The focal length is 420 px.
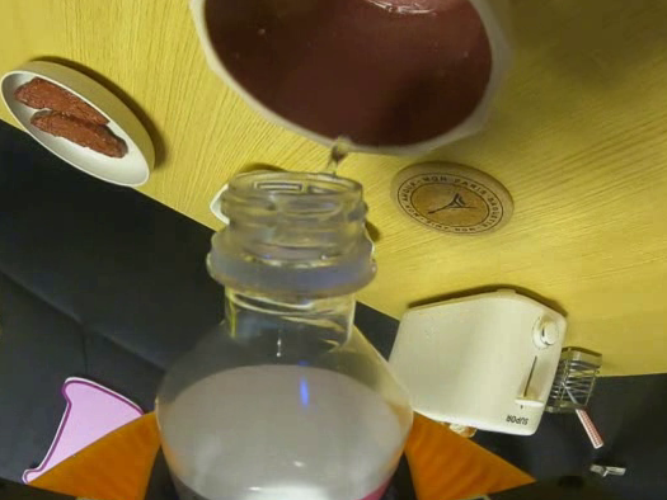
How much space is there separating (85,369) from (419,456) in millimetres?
630

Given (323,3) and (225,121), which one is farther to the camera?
(225,121)

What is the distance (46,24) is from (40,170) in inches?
18.43

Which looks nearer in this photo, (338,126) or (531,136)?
(338,126)

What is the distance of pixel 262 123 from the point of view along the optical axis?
29.7 centimetres

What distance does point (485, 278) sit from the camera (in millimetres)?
403

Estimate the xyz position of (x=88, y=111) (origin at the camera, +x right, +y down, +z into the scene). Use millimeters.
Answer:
(-226, -150, 319)

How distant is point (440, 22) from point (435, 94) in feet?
0.17

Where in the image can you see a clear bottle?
[283,413]

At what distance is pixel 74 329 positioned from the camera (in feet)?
1.83

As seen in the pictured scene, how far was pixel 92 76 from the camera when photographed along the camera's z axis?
288mm

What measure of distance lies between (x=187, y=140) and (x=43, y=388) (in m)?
0.53

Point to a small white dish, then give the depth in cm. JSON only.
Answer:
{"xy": [78, 121], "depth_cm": 34.5}

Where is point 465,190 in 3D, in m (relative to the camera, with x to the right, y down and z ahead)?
(0.093, -0.047, 0.279)

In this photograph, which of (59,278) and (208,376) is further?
(59,278)

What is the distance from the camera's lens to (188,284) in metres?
0.63

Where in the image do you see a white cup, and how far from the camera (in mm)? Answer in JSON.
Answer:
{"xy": [353, 38], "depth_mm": 137}

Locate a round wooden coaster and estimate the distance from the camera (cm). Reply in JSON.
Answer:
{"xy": [451, 199], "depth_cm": 29.4}

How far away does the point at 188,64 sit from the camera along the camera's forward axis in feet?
0.82

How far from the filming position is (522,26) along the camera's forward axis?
14.7 cm

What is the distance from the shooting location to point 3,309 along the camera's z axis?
1.723 ft
